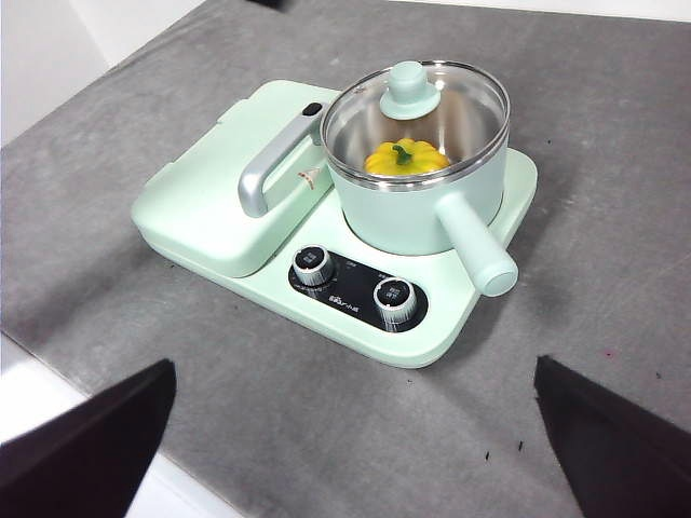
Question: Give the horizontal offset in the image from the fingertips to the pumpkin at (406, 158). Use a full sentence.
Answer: The left/right gap between the gripper fingers and the pumpkin at (406, 158) measures 0.043 m to the right.

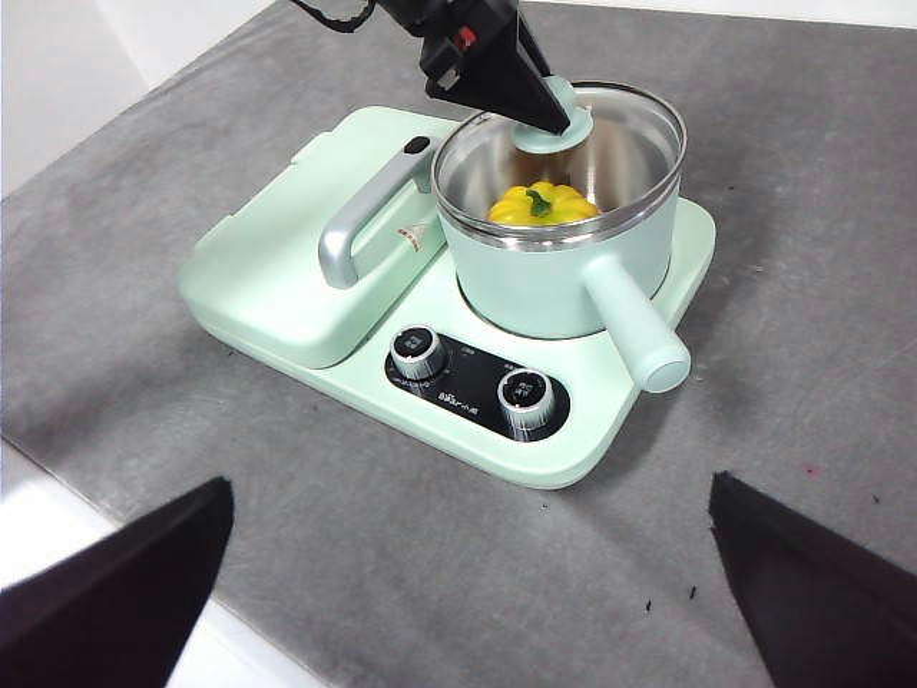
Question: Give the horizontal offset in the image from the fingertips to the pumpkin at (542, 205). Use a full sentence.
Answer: The left/right gap between the gripper fingers and the pumpkin at (542, 205) measures 0.044 m to the right.

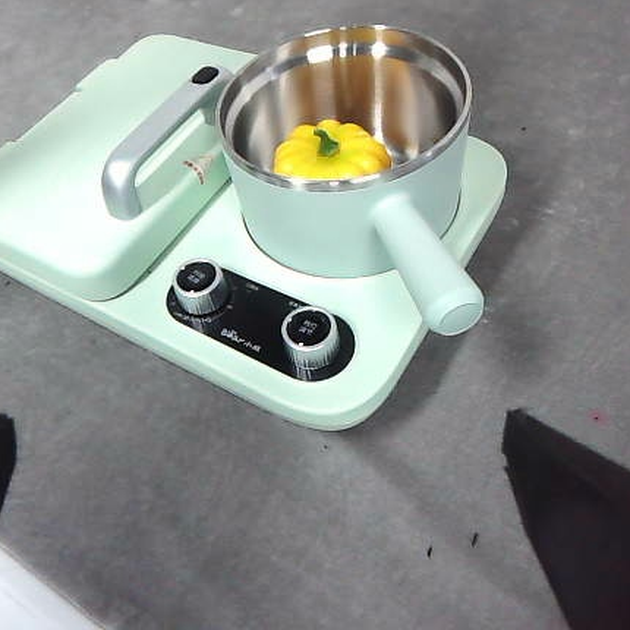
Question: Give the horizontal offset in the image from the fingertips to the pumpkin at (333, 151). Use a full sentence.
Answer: The left/right gap between the gripper fingers and the pumpkin at (333, 151) measures 0.045 m to the right.

